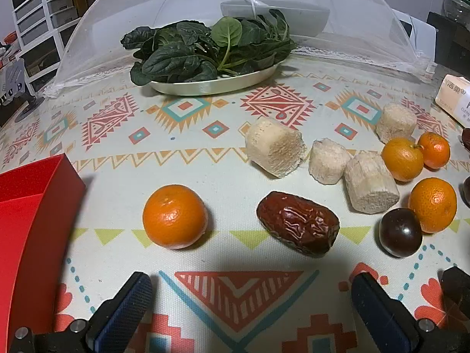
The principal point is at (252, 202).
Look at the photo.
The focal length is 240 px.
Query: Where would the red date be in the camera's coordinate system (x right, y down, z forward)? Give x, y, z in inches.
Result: (0.9, 0.3, 4.3)
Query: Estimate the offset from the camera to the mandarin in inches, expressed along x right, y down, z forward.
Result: (-1.4, 0.2, 4.2)
